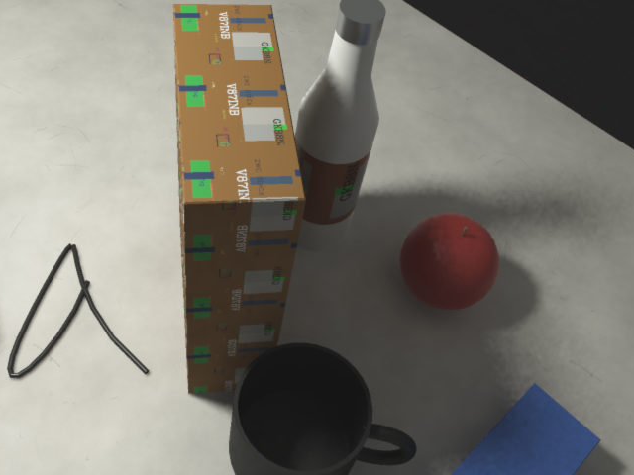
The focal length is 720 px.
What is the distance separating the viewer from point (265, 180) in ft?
1.210

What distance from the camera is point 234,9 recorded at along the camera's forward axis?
0.446 metres

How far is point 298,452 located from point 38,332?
219mm

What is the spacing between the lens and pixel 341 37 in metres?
0.468

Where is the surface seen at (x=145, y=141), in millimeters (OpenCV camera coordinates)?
(-162, -91, 678)

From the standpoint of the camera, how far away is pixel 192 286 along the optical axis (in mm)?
417

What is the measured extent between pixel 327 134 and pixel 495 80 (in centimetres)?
35.1

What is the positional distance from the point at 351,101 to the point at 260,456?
0.243 metres

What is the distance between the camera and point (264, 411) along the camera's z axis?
53.4 centimetres

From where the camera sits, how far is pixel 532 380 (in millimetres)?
584

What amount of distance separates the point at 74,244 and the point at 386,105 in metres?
0.345

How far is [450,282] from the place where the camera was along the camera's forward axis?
0.561 meters

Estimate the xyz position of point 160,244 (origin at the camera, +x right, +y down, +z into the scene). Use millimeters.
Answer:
(-133, 6, 612)

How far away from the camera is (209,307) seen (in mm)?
439

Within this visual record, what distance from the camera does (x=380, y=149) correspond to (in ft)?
2.335

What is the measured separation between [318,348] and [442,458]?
135 millimetres

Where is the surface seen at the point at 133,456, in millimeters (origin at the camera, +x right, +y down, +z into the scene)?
(-129, 154, 505)
